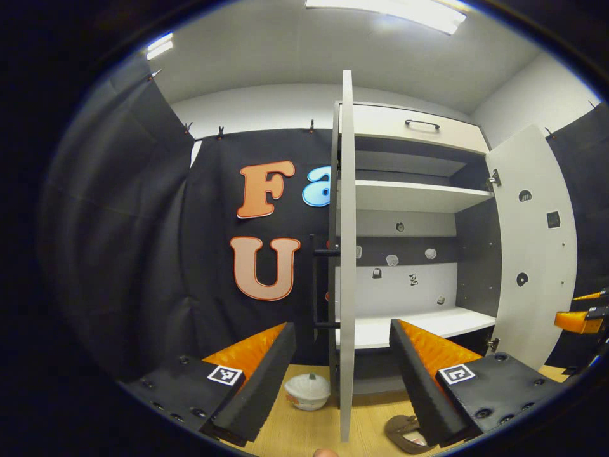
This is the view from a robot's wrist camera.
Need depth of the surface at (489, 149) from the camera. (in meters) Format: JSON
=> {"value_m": 0.415}
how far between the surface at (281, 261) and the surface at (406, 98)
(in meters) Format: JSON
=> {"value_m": 2.267}
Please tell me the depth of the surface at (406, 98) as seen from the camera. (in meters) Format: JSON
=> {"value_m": 1.577}
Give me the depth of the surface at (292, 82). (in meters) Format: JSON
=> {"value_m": 1.619}
